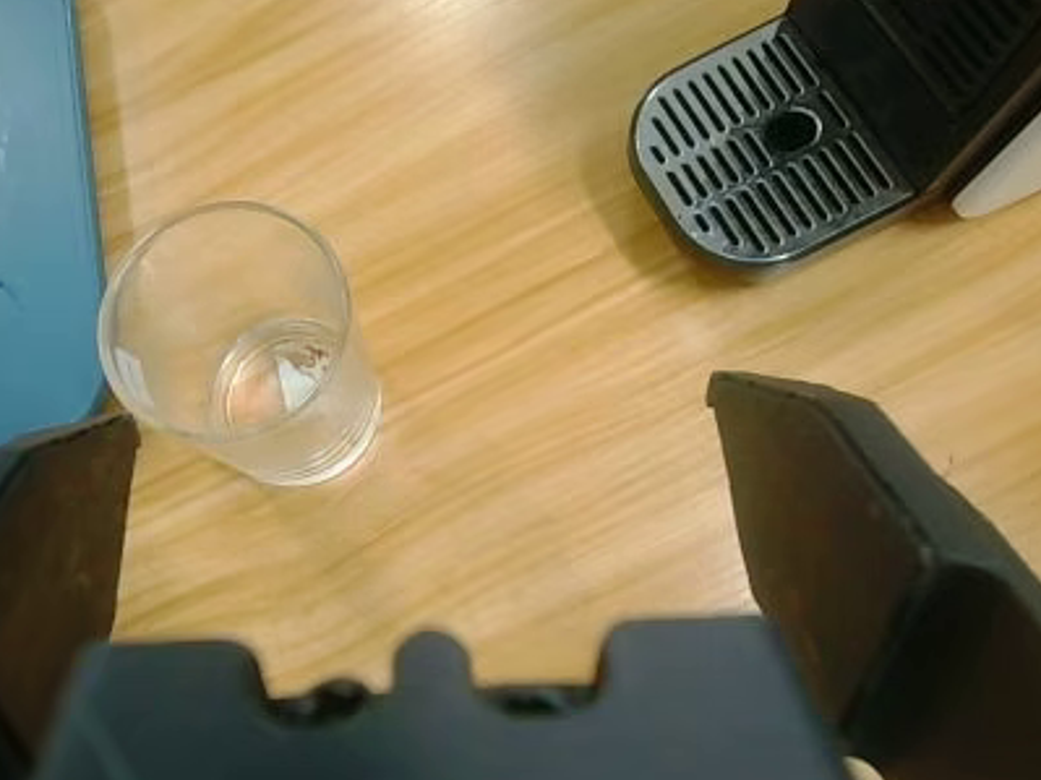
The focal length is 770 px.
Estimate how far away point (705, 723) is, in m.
0.052
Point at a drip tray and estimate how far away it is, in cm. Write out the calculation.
Position in the image: (755, 155)
Endpoints: (688, 66), (820, 247)
Size in pixels = sqrt((820 - 688)**2 + (247 - 66)**2) = 224 px
Actual size ~ 8.2 cm
Distance from the camera = focal length * actual size / size in pixels = 770 * 8.2 / 224 = 28.2 cm
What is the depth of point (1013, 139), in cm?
23.4
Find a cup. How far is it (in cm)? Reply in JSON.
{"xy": [228, 332], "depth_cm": 29.9}
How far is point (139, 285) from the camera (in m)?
0.234
